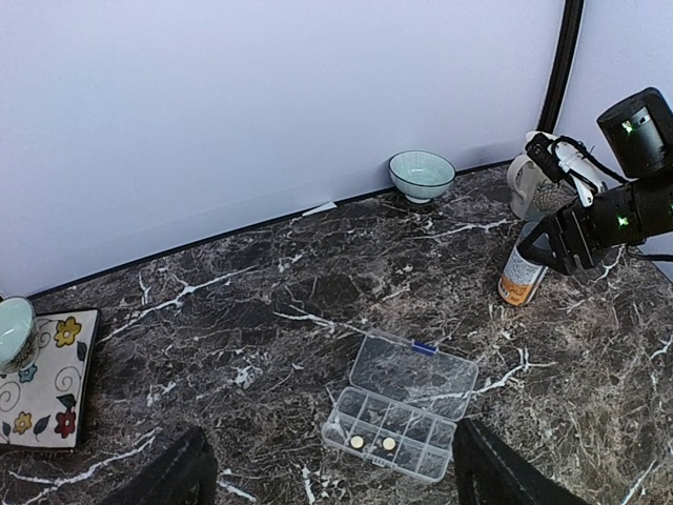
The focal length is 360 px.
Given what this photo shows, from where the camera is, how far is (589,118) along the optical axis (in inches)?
23.78

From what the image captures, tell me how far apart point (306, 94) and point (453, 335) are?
0.385 meters

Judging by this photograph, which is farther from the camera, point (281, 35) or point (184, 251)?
point (184, 251)

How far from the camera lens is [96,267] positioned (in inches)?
20.64

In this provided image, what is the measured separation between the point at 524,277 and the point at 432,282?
0.126m

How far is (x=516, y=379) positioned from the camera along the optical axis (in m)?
0.366

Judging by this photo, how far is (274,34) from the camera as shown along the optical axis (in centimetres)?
41.2

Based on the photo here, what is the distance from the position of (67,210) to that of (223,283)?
0.890ft

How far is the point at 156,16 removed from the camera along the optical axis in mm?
337

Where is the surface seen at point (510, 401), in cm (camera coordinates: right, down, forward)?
(20.6, 16.6, 34.8)

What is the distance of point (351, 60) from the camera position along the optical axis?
47.6cm

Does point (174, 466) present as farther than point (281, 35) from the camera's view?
No

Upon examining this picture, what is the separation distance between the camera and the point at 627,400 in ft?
1.051

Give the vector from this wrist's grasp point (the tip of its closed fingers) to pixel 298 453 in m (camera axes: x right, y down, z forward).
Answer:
(-0.032, 0.146, 0.230)

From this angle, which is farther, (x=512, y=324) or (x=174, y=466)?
(x=512, y=324)

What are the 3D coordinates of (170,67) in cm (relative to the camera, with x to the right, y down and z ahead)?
(-19.9, -23.7, 38.9)

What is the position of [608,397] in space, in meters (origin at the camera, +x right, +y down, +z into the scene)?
(0.349, 0.178, 0.329)

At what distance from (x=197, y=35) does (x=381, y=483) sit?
54.4 centimetres

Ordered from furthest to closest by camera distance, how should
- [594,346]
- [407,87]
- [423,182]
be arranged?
[423,182], [407,87], [594,346]

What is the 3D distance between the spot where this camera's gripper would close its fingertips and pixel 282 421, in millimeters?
288

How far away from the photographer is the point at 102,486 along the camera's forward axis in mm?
280

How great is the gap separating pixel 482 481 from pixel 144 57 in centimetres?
49.9

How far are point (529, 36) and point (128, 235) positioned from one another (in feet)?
2.680

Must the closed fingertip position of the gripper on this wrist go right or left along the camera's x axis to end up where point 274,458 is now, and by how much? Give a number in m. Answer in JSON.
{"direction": "left", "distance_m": 0.055}

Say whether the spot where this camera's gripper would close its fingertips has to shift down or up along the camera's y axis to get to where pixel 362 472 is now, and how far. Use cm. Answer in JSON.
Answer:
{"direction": "down", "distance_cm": 15.9}

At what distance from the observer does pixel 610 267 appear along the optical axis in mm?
479

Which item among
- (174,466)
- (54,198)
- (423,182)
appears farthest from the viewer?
(423,182)
